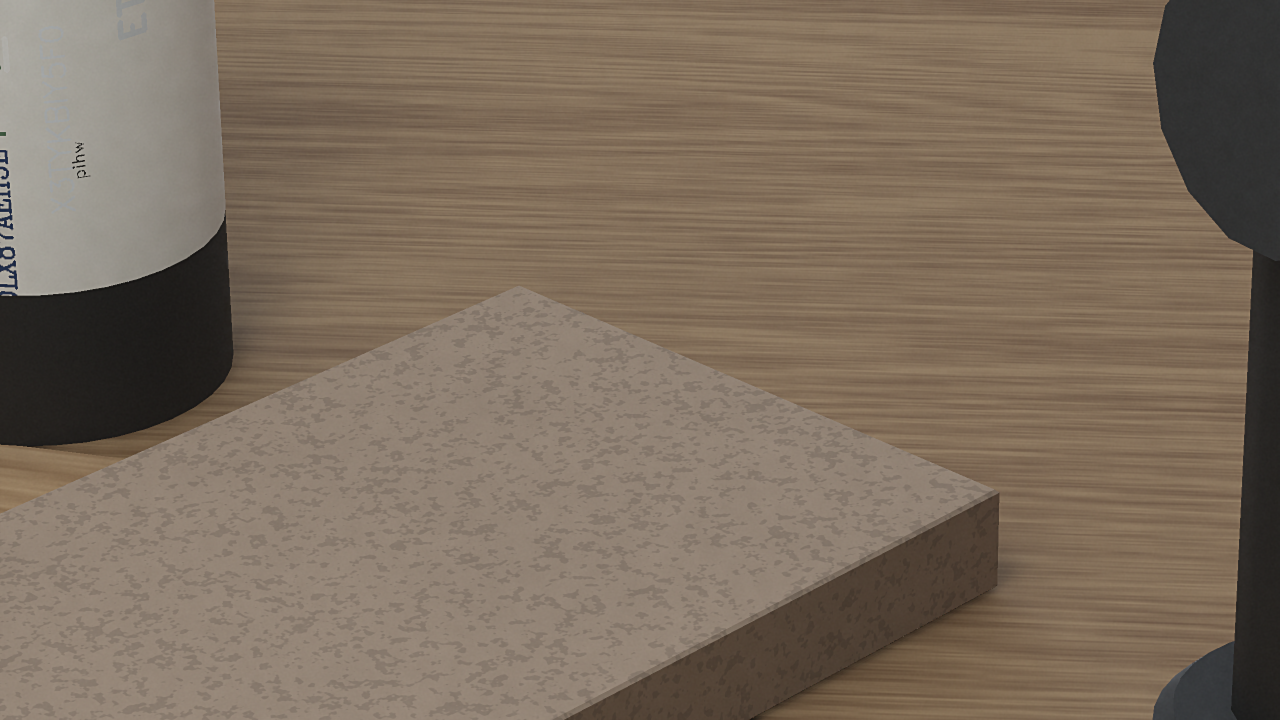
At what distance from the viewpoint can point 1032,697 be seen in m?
1.060

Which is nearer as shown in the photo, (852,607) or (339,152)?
(852,607)

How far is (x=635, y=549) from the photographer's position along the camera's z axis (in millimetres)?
1069

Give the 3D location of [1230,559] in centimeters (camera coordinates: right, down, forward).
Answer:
(13.4, 4.5, 111.4)

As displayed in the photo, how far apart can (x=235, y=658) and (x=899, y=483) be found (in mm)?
161

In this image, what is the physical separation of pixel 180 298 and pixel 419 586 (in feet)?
0.483

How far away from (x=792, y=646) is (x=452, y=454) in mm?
102

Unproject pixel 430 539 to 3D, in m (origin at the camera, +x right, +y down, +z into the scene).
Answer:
(-0.046, 0.039, 1.074)

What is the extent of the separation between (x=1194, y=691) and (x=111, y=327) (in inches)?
11.85

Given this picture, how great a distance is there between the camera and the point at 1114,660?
107.4cm

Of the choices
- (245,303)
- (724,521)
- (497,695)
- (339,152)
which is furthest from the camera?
(339,152)

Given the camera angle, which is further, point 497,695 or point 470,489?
point 470,489

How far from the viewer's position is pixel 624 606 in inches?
41.19

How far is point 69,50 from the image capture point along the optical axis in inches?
44.38

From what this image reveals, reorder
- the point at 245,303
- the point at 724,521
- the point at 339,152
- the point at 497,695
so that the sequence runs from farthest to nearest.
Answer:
the point at 339,152 > the point at 245,303 > the point at 724,521 > the point at 497,695

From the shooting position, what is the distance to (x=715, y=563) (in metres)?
1.063

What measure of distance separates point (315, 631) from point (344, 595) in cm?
1.6

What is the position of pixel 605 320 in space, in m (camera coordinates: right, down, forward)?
(-0.009, -0.010, 1.229)

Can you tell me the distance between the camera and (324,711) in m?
1.008

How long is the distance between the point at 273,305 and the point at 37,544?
0.178 meters

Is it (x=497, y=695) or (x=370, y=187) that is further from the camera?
(x=370, y=187)

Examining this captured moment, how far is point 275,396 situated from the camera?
1137 mm

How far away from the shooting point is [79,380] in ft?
3.820
